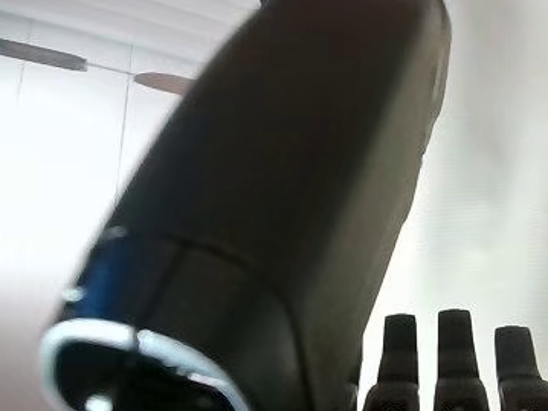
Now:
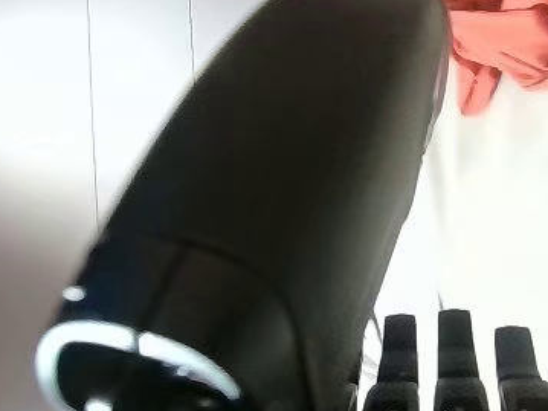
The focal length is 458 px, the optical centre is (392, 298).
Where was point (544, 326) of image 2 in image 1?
out of view
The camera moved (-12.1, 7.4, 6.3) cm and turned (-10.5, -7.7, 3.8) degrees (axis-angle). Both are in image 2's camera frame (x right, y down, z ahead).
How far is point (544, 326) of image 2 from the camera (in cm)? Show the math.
Match in image 1: out of view, so can't triangulate
Depth ≈ 51.3 cm
